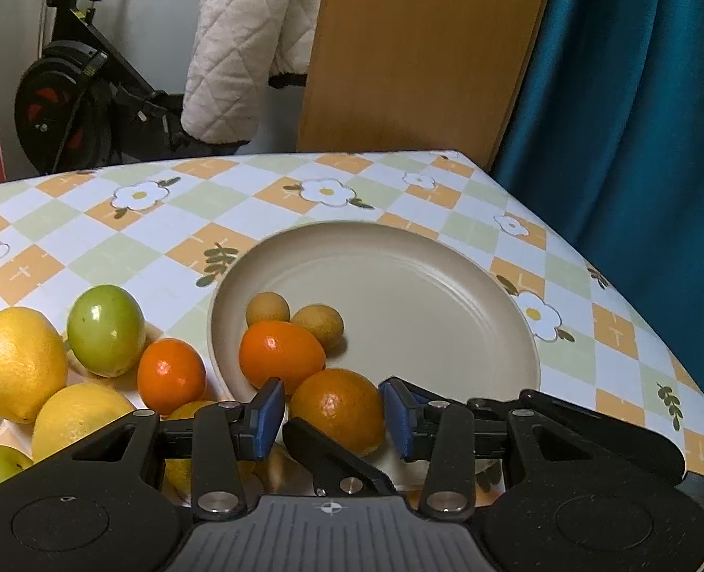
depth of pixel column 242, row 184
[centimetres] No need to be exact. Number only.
36
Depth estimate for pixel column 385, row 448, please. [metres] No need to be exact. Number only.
0.18
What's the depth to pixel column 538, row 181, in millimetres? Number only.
533
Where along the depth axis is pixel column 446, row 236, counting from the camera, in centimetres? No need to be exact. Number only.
35
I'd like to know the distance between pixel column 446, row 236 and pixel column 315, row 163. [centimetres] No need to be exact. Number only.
17
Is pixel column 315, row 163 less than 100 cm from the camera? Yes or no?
yes
